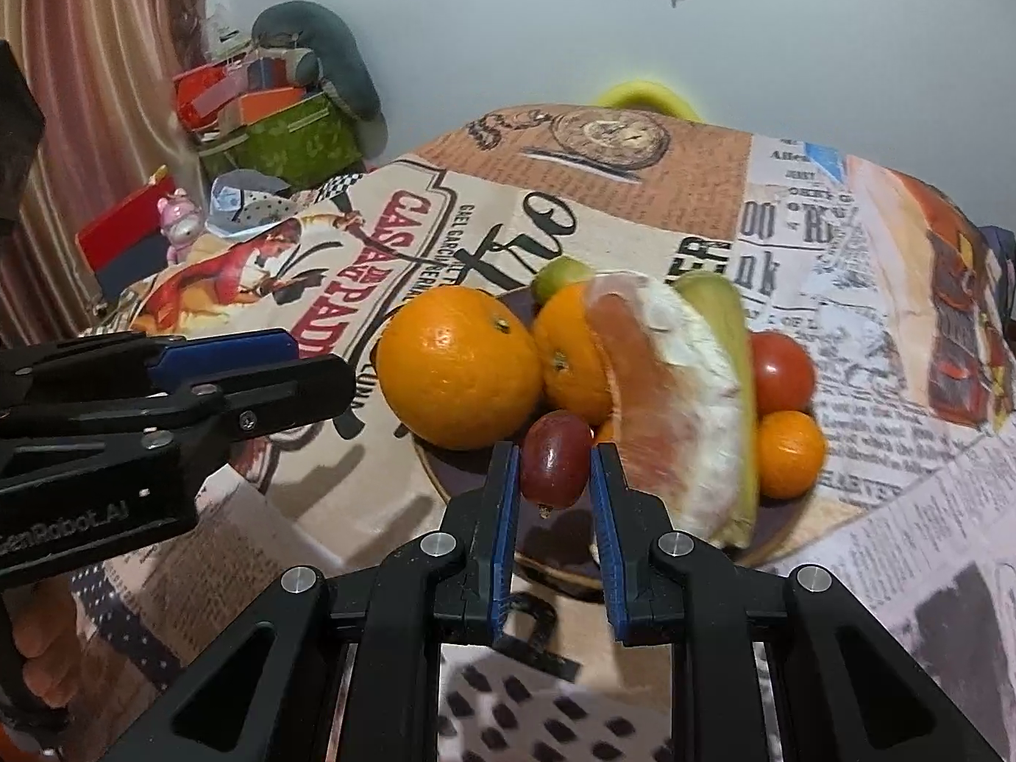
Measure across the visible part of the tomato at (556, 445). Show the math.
Physical size ≈ 2.7 cm
Edge pixels: (550, 508), (560, 411)
Apparent size = √((560 - 550)² + (508 - 411)²) = 98 px
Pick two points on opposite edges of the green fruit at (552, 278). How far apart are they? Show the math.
Physical size ≈ 3.1 cm
Edge pixels: (532, 291), (582, 262)
Apparent size = √((582 - 532)² + (291 - 262)²) = 58 px
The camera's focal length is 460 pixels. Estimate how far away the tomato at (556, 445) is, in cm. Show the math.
Distance = focal length × physical size / apparent size = 460 × 2.7 / 98 = 12.7 cm
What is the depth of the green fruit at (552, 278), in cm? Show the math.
Distance = focal length × physical size / apparent size = 460 × 3.1 / 58 = 24.6 cm
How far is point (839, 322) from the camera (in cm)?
25.8
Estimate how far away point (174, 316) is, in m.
0.263
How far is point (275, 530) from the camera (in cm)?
17.1
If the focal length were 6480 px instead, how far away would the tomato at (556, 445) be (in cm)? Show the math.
Distance = focal length × physical size / apparent size = 6480 × 2.7 / 98 = 178.5 cm
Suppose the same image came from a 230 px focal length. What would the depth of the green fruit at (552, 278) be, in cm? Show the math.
Distance = focal length × physical size / apparent size = 230 × 3.1 / 58 = 12.3 cm
